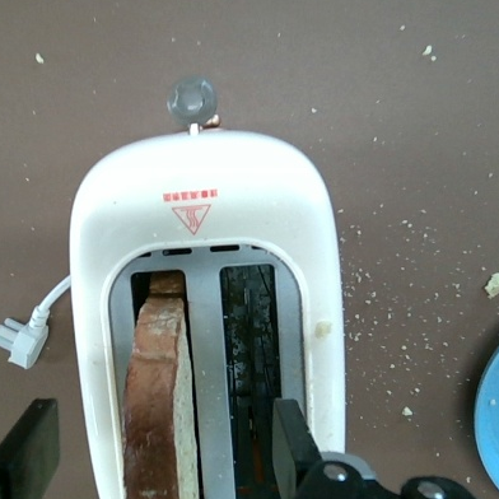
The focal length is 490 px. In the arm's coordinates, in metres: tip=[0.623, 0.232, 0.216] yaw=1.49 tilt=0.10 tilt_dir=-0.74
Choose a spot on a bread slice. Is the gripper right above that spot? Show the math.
Bread slice: pixel (159, 414)
Spot straight below the gripper: (167, 412)
Gap right in the picture: about -0.003 m
Gap up in the picture: about -0.001 m
Picture right, in the arm's axes = (cos(yaw), sin(yaw)) = (cos(1.49), sin(1.49)) = (0.081, 0.997)
Picture up, in the arm's axes = (-sin(yaw), cos(yaw)) = (-0.997, 0.081)
Move = gap right * picture right + gap up * picture up = -0.003 * (0.081, 0.997) + (-0.001) * (-0.997, 0.081) = (0.001, -0.003) m
Target = tip + move = (0.623, 0.232) + (0.001, -0.003) = (0.624, 0.229) m
Length of the move = sqrt(0.001^2 + (-0.003)^2) = 0.003 m
Lined up (within 0.02 m)? 0.003 < 0.02, so yes
